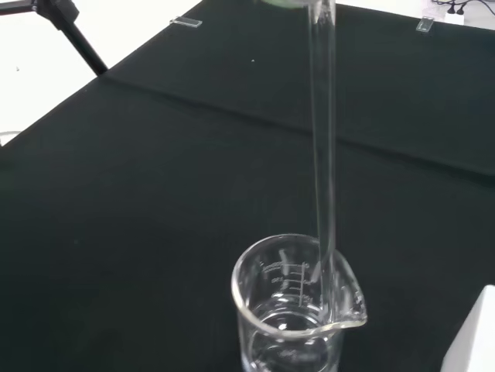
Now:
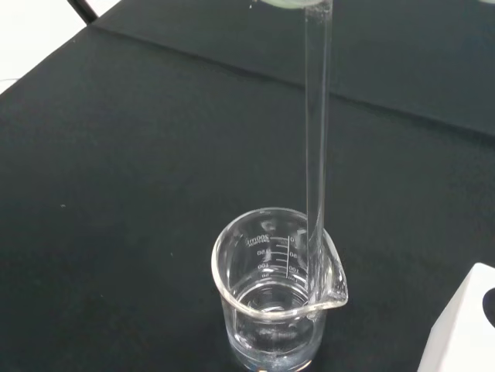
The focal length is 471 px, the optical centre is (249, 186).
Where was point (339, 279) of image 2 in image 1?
[357, 300]
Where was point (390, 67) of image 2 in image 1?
[386, 112]
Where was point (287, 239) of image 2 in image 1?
[301, 265]
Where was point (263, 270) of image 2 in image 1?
[278, 299]
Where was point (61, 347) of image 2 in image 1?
out of view
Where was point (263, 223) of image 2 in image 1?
[280, 249]
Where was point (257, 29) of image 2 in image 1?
[260, 79]
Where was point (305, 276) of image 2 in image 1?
[319, 304]
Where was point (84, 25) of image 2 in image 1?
[95, 76]
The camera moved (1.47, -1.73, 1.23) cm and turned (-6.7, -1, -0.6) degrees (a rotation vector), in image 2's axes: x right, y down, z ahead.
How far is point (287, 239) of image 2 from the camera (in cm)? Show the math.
Match in image 1: (301, 265)
Lens distortion: small
Without the rotation = (301, 265) rotated by (6.7, 1, 0.6) degrees = (308, 210)
Disparity in y = 210 - 239 = -29 px
Pixels from centre = 210 - 186 = 24 px
Depth = (focal length × move down - pixels from centre × move ahead) / disparity = (471 × (-1.73) - 24 × 1.23) / (-29) = (-814.83 - 29.52) / (-29) = -844.35 / (-29) = 29.1 cm
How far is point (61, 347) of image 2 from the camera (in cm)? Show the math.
Match in image 1: out of view, so can't triangulate
Estimated depth ≈ 32.4 cm
